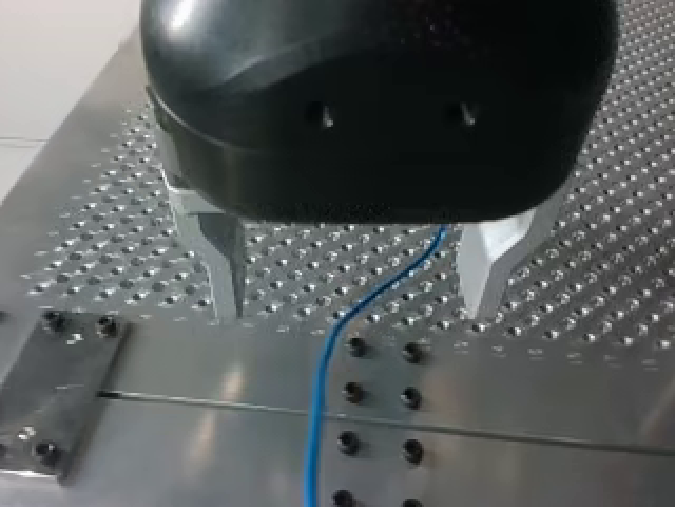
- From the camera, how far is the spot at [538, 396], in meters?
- 0.335 metres.
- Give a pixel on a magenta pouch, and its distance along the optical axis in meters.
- No magenta pouch in view.
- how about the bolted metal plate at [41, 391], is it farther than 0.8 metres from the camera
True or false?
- False.
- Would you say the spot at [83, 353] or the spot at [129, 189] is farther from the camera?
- The spot at [129, 189].
